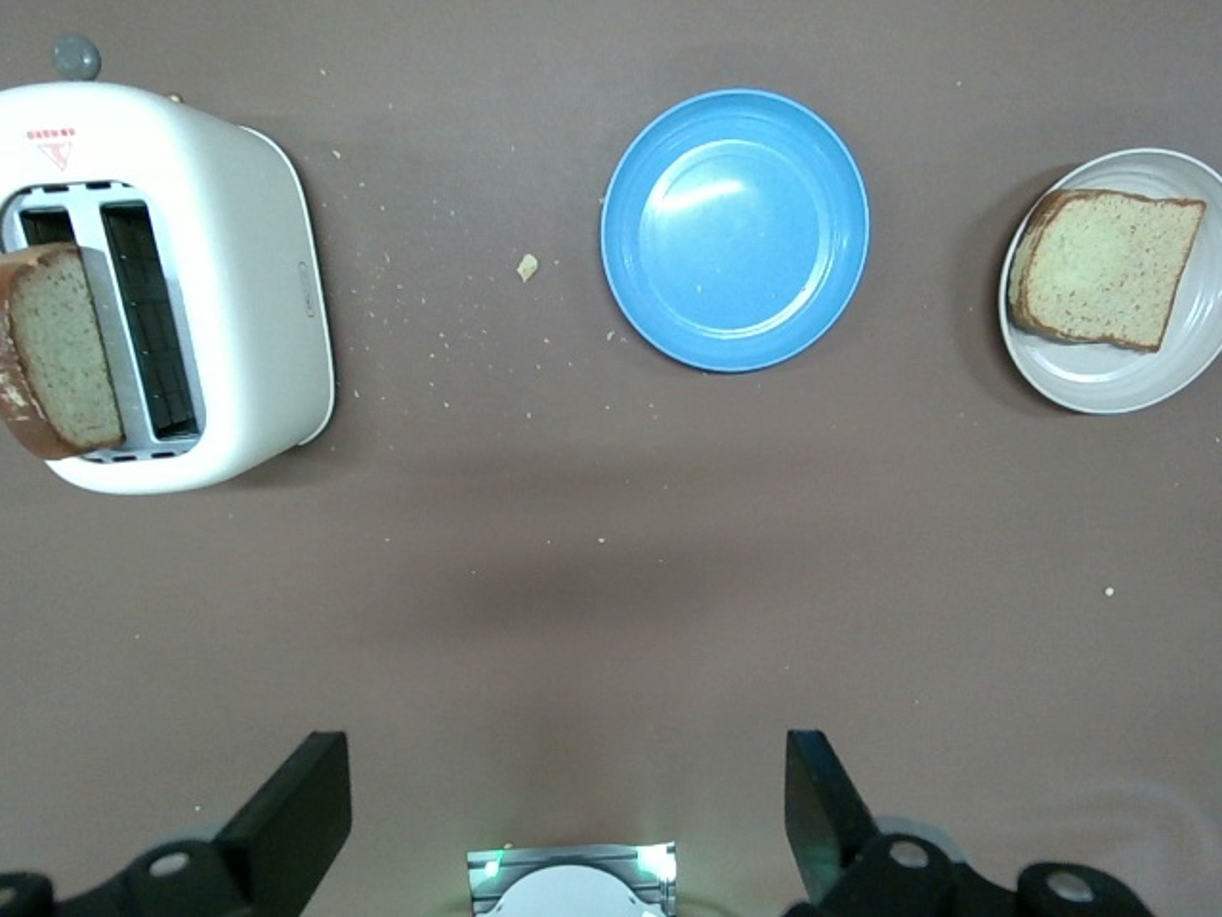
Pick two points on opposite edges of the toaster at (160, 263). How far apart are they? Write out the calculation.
Real size: about 21.5 cm
Edge pixels: (126, 86), (203, 485)
Size in pixels = sqrt((203 - 126)^2 + (485 - 86)^2) = 406 px
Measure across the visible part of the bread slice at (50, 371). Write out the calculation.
Real size: about 10.2 cm
Edge pixels: (22, 252), (70, 456)
Size in pixels = sqrt((70 - 22)^2 + (456 - 252)^2) = 210 px
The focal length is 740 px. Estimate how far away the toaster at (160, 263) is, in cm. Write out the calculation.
Depth = focal length * real size / size in pixels = 740 * 21.5 / 406 = 39.2 cm
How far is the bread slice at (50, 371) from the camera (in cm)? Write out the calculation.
Depth = focal length * real size / size in pixels = 740 * 10.2 / 210 = 35.9 cm
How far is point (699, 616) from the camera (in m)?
0.640
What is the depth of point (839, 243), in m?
0.556
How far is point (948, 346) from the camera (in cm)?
59.4
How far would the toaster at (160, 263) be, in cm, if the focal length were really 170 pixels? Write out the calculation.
Depth = focal length * real size / size in pixels = 170 * 21.5 / 406 = 9.0 cm
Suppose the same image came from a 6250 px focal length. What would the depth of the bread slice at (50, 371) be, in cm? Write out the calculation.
Depth = focal length * real size / size in pixels = 6250 * 10.2 / 210 = 303.6 cm
